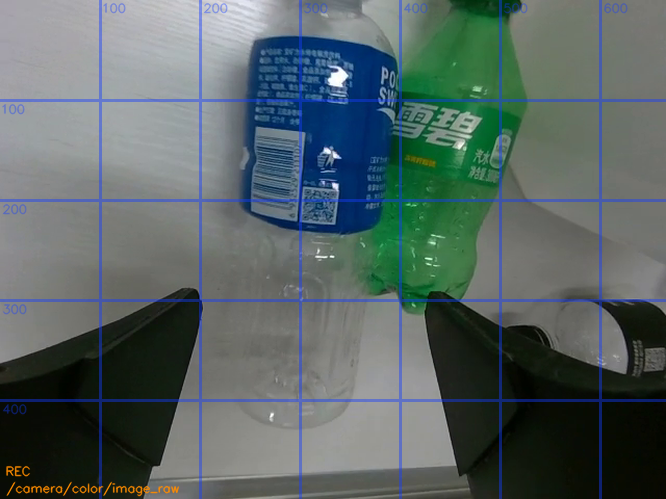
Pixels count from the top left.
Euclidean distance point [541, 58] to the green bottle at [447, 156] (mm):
89
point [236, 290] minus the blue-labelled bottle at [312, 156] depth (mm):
78
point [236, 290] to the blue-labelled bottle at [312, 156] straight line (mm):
105
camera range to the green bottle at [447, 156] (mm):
168
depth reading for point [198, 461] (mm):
255
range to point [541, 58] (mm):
202
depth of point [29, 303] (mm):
196
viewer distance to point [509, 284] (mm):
278
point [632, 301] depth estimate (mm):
283
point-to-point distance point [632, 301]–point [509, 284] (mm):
91
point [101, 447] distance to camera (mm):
87
